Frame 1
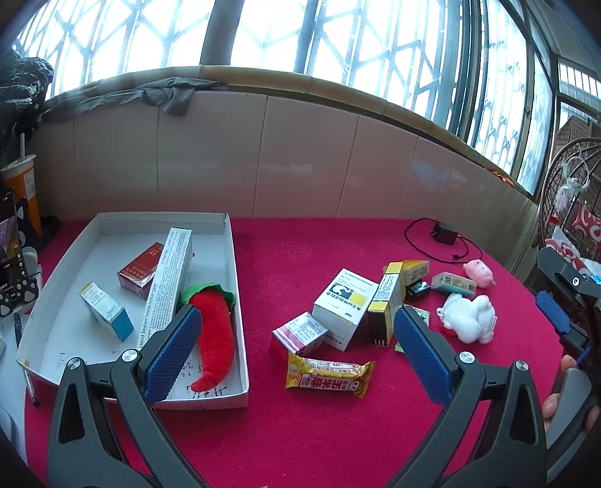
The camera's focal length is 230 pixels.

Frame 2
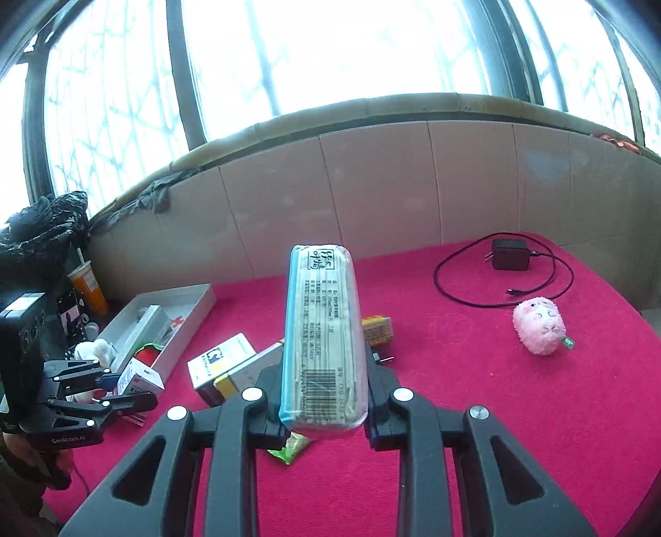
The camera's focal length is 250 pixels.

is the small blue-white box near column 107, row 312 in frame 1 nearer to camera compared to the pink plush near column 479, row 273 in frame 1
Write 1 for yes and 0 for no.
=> 1
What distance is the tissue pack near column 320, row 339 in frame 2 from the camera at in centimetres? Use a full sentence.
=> The range from the camera to the tissue pack near column 320, row 339 in frame 2 is 8.3 centimeters.
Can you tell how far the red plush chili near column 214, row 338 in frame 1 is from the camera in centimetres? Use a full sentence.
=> The red plush chili near column 214, row 338 in frame 1 has a depth from the camera of 18.7 centimeters.
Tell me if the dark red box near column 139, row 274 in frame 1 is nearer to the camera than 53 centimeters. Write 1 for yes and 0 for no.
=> 1
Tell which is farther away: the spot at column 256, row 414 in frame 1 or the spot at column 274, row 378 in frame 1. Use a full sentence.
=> As for the spot at column 256, row 414 in frame 1 and the spot at column 274, row 378 in frame 1, the farther away is the spot at column 274, row 378 in frame 1.
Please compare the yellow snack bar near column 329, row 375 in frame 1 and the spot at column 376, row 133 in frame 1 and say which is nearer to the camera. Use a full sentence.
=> Of the two, the yellow snack bar near column 329, row 375 in frame 1 and the spot at column 376, row 133 in frame 1, the one nearest the camera is the yellow snack bar near column 329, row 375 in frame 1.
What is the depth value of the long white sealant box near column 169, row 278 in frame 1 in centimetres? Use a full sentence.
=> Relative to the camera, the long white sealant box near column 169, row 278 in frame 1 sits at a depth of 20.6 centimeters.
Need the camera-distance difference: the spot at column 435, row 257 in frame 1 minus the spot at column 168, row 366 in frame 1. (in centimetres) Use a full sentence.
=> The spot at column 435, row 257 in frame 1 sits deeper in the scene than the spot at column 168, row 366 in frame 1, by 39.6 centimeters.
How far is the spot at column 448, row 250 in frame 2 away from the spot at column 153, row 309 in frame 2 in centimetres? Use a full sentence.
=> As the crow flies, the spot at column 448, row 250 in frame 2 to the spot at column 153, row 309 in frame 2 is 54.9 centimeters.
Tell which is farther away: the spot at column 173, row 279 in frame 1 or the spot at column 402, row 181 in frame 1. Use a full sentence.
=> When the spot at column 173, row 279 in frame 1 and the spot at column 402, row 181 in frame 1 are compared by camera distance, the farther is the spot at column 402, row 181 in frame 1.
